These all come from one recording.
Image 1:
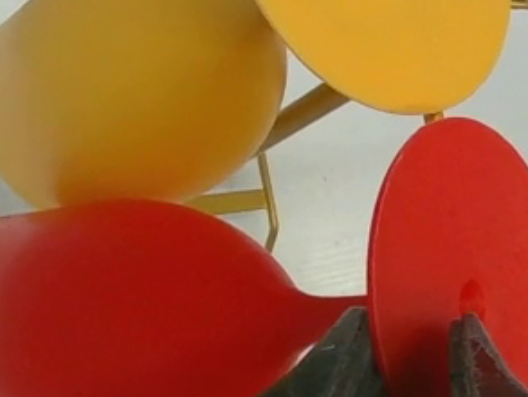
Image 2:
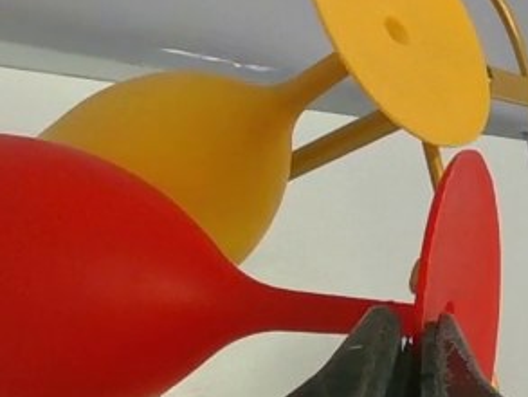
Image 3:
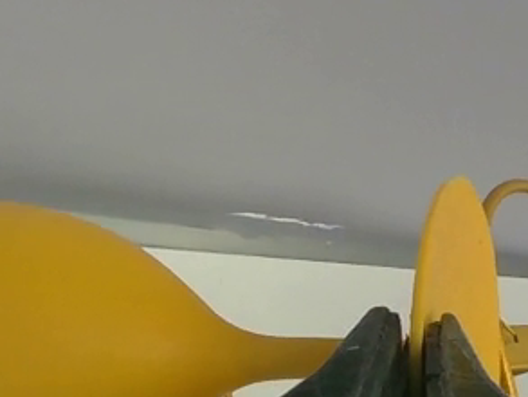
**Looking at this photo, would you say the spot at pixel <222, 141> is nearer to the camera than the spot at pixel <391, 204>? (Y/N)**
Y

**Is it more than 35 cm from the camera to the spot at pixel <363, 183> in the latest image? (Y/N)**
Y

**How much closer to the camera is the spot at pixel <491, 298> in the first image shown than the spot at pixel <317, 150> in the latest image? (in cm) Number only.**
35.2

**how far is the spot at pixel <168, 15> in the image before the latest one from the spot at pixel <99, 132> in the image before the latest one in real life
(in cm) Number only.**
32.5

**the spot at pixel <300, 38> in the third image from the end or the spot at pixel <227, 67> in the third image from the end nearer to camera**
spot at pixel <300, 38> in the third image from the end

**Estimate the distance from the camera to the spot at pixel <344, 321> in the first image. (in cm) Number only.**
13.5

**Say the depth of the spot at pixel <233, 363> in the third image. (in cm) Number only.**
18.2

